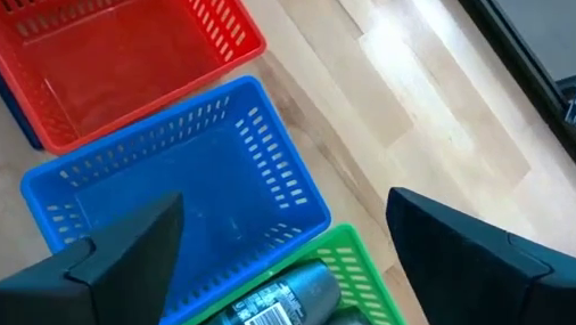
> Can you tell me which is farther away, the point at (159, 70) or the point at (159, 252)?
the point at (159, 70)
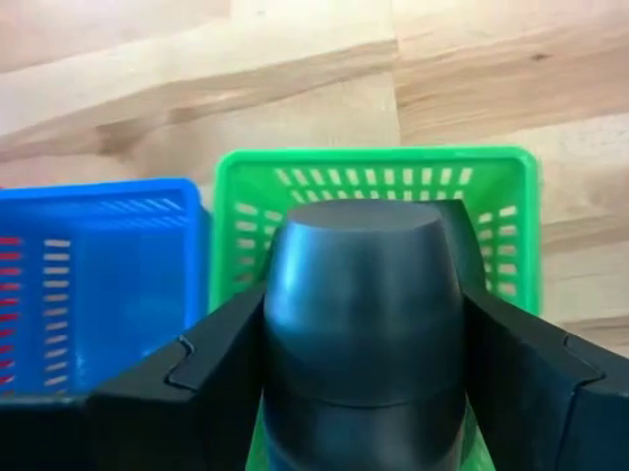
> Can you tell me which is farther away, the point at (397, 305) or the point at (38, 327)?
the point at (38, 327)
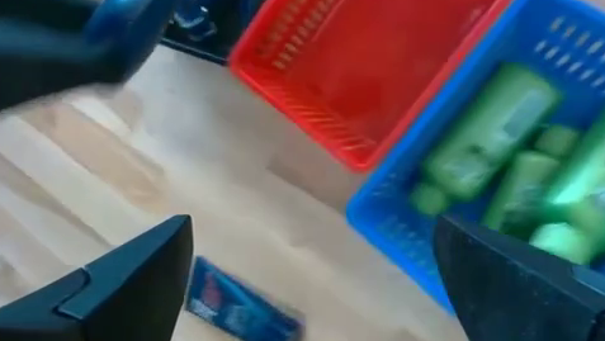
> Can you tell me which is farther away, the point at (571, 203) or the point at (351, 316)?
the point at (351, 316)
